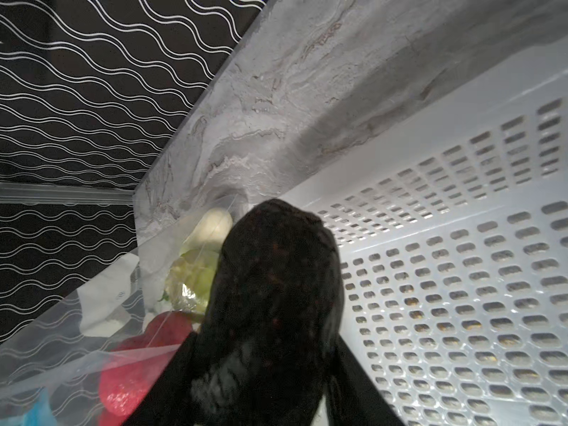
whats closer to the camera the surface at (x=528, y=393) or the surface at (x=109, y=177)
=> It looks like the surface at (x=528, y=393) is nearer.
Next: the surface at (x=343, y=351) or the surface at (x=15, y=127), which is closer to the camera?
=> The closer one is the surface at (x=343, y=351).
Please report the distance between the lens and the surface at (x=6, y=181). Answer in millimeters. Roughly is fine.
=> 499 mm from the camera.
I'd like to know the distance between the surface at (x=6, y=181) and the surface at (x=109, y=177). Answer in millimeters. Roughly is fine.
=> Around 210 mm.
Give the depth of the surface at (x=432, y=282) relative to the camera. Answer in millimeters. Roughly is fine.
=> 199 mm or so.
Need depth of the surface at (x=41, y=92) from the camera. Answer in millimeters. Roughly is fine.
=> Around 354 mm.
